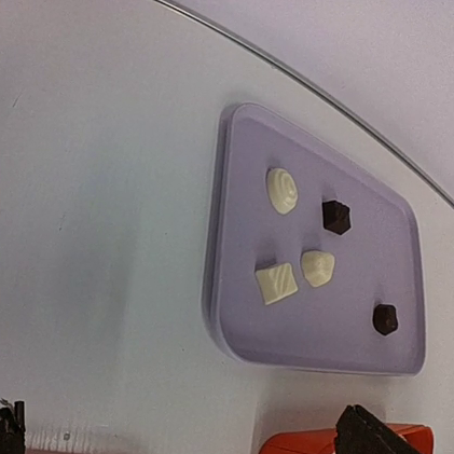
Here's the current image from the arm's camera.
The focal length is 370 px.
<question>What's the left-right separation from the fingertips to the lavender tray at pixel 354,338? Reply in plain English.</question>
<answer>With respect to the gripper tips, the lateral displacement of the lavender tray at pixel 354,338 is 163 mm to the right.</answer>
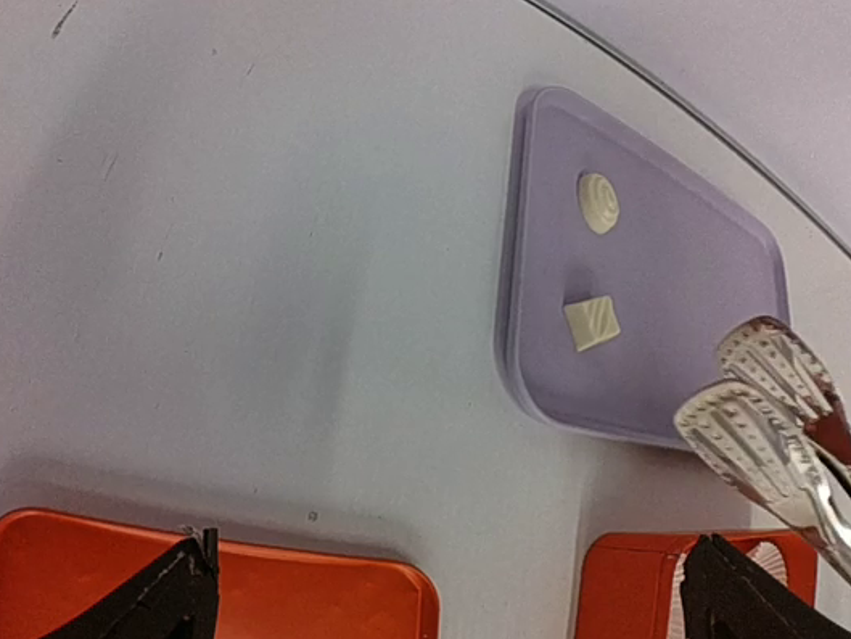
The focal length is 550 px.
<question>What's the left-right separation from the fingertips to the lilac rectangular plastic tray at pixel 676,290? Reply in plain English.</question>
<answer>With respect to the gripper tips, the lateral displacement of the lilac rectangular plastic tray at pixel 676,290 is 157 mm to the right.</answer>
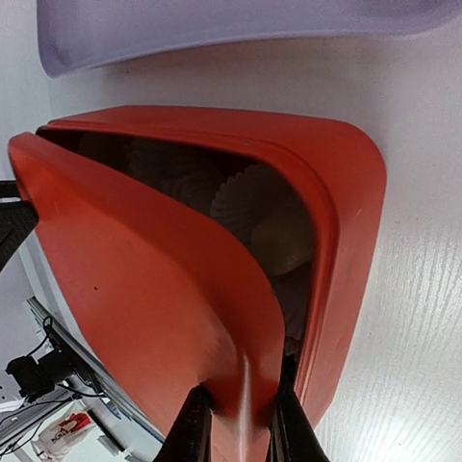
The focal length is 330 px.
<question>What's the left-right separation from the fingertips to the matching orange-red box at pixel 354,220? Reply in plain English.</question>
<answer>With respect to the gripper tips, the lateral displacement of the matching orange-red box at pixel 354,220 is 34 mm to the right.</answer>
